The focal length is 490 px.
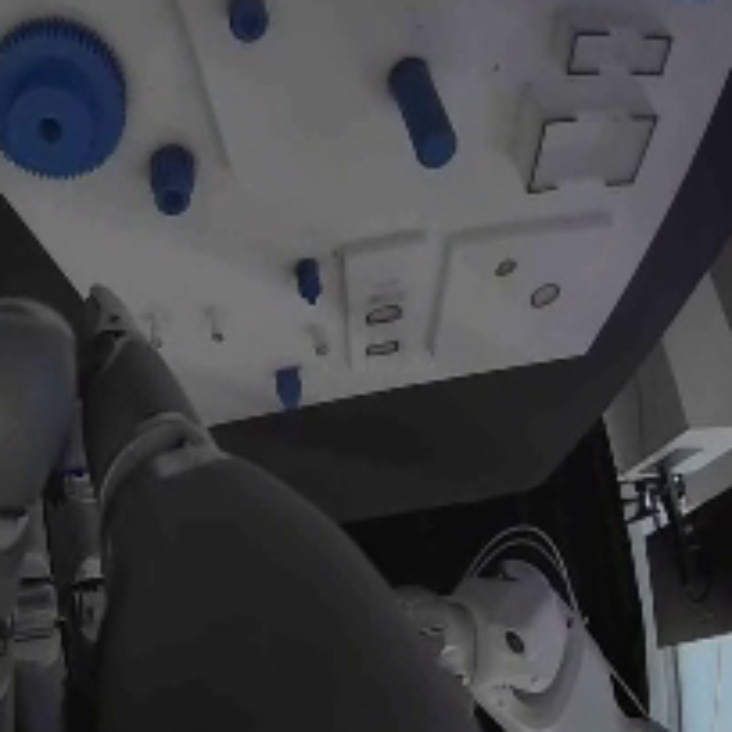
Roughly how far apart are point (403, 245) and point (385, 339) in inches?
3.22

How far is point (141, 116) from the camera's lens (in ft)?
0.635

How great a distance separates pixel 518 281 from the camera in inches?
13.46

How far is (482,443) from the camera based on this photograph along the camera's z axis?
1.947 feet

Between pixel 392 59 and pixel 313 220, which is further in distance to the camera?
pixel 313 220

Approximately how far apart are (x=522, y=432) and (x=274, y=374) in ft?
1.095

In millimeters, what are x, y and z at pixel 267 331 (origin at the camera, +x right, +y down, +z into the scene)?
(-68, -20, 341)

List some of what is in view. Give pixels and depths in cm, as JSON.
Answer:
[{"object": "gear", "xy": [59, 95], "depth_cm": 15.2}]

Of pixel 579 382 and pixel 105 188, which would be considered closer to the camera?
pixel 105 188

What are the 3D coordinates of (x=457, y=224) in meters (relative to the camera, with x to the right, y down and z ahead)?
(0.057, -0.067, 0.299)

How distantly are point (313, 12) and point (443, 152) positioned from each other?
6.2 centimetres

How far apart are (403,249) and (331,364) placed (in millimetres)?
123

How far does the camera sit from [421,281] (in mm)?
325

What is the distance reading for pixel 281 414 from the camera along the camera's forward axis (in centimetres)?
44.8

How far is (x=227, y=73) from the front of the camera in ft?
0.592

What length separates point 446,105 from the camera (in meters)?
0.219

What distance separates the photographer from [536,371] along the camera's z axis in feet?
1.554

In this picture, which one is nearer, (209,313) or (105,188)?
(105,188)
